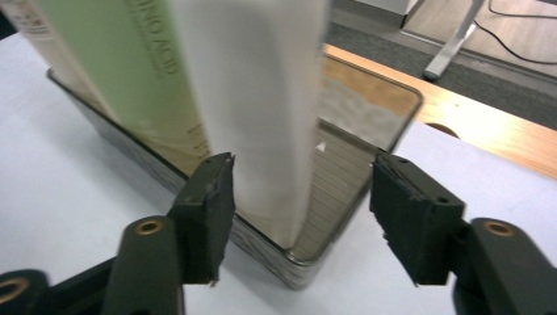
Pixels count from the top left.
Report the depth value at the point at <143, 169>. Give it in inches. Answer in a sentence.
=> The image puts the point at <143, 169> at a depth of 10.4 in.
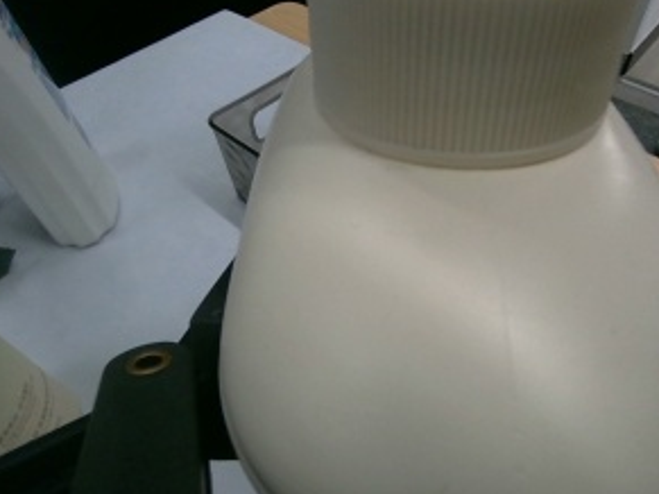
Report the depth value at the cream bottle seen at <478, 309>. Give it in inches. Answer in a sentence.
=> The image puts the cream bottle seen at <478, 309> at a depth of 2.3 in.
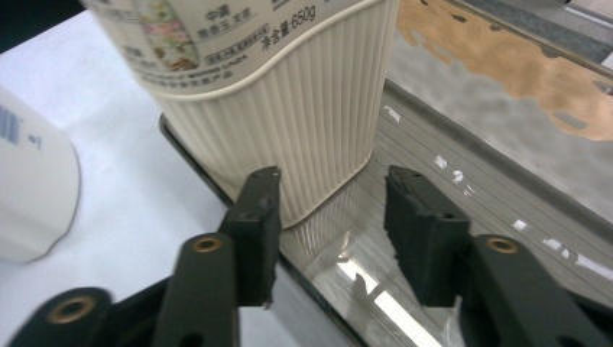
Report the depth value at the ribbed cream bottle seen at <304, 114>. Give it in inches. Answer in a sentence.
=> The image puts the ribbed cream bottle seen at <304, 114> at a depth of 4.6 in.
